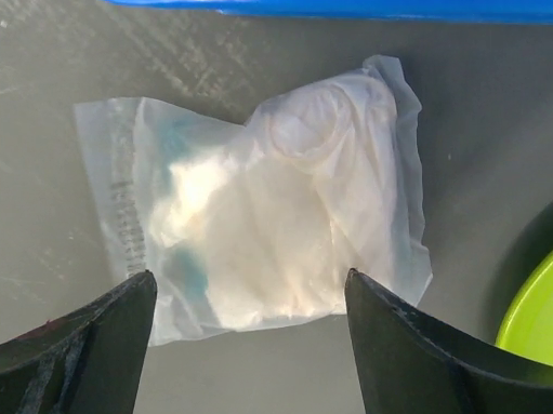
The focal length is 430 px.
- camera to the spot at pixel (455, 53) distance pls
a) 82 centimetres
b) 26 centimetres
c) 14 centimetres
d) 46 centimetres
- c)
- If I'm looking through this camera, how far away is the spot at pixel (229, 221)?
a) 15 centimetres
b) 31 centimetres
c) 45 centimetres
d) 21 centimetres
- a)
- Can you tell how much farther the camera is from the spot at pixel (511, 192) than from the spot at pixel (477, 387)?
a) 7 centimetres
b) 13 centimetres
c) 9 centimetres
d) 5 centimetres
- c)
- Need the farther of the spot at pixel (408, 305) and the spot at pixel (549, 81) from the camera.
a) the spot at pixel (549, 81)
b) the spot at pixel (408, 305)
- a)
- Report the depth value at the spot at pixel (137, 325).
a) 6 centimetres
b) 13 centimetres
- b)
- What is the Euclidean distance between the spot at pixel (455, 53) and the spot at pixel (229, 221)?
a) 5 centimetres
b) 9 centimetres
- b)
